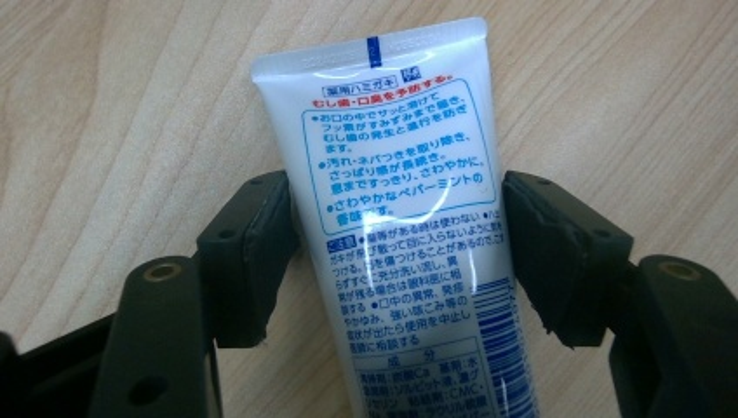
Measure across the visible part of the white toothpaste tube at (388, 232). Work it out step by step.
Real span ≈ 4.3 cm
Edges: (308, 243), (503, 217)
Apparent span = √((503 − 308)² + (243 − 217)²) = 197 px
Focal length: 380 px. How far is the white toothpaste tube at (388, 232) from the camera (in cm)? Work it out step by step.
Depth = focal length × real span / apparent span = 380 × 4.3 / 197 = 8.3 cm
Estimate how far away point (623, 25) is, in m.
0.11
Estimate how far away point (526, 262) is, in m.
0.08
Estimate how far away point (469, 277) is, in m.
0.08
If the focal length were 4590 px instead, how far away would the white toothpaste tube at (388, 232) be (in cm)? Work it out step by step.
Depth = focal length × real span / apparent span = 4590 × 4.3 / 197 = 100.2 cm
